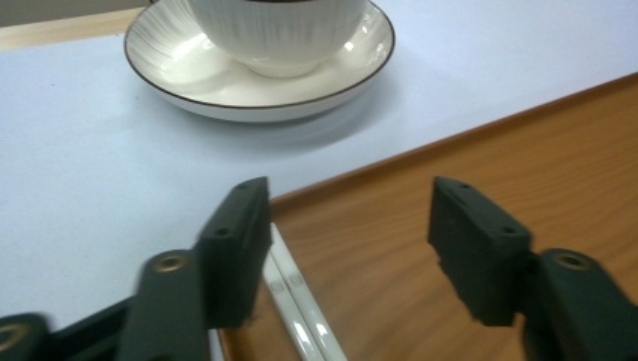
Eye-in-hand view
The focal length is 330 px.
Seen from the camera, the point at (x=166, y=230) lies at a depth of 15.6 cm.
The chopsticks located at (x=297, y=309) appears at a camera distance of 12.7 cm.
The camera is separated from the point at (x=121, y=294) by 13.6 cm.
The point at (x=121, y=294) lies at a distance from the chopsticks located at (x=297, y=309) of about 7.5 cm.
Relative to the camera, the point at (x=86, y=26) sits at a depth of 32.3 cm.
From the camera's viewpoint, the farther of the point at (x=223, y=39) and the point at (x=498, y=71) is the point at (x=498, y=71).
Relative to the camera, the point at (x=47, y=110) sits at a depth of 20.6 cm.
